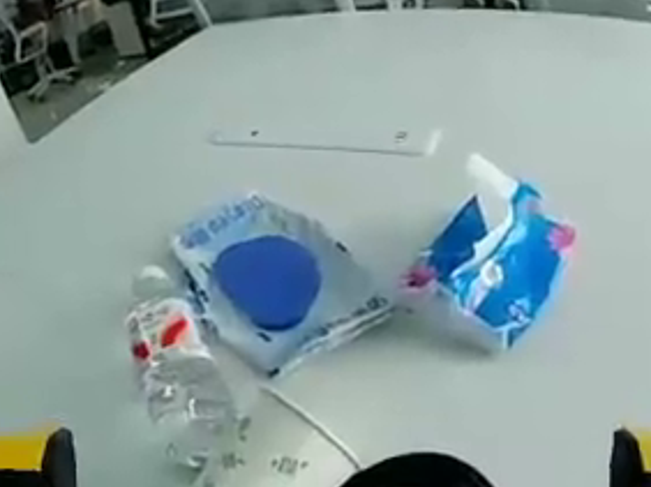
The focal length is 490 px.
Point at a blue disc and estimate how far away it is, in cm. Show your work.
Position in the image: (268, 278)
Endpoints: (239, 308), (302, 246)
Span in pixels = sqrt((302 - 239)^2 + (308 - 246)^2) = 88 px
True span ≈ 7.6 cm
Distance = focal length * true span / span in pixels = 490 * 7.6 / 88 = 42.3 cm
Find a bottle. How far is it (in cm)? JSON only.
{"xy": [155, 335], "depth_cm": 31.1}
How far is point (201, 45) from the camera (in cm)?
110.2
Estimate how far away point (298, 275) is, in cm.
39.9
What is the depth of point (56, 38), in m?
4.100
